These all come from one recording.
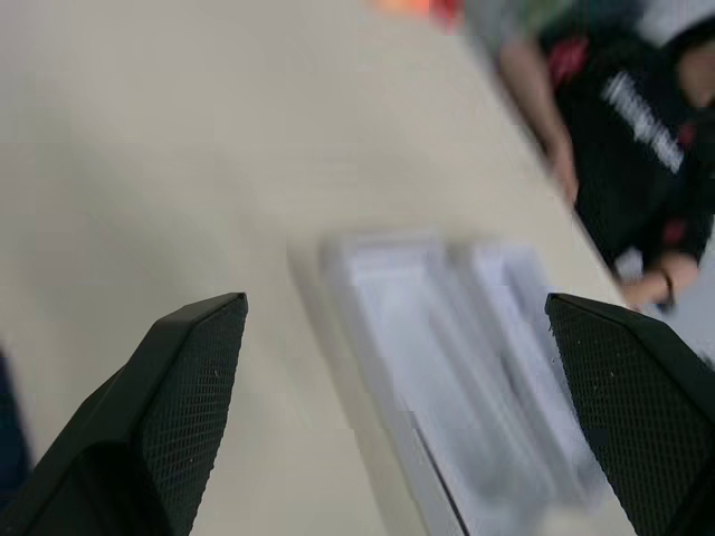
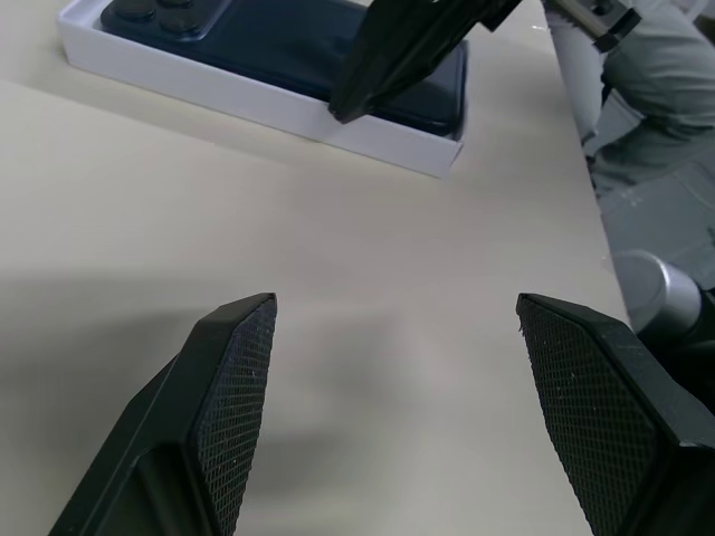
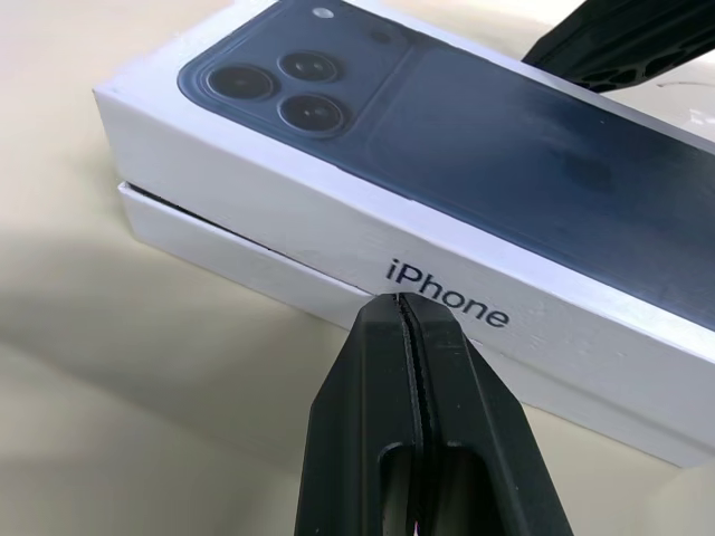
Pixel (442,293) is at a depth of 0.09 m.
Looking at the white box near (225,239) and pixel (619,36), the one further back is pixel (619,36).
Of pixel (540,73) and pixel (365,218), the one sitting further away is pixel (540,73).
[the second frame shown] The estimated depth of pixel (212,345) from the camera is 0.07 m.
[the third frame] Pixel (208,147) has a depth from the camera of 0.09 m.
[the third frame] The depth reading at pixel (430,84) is 0.12 m.
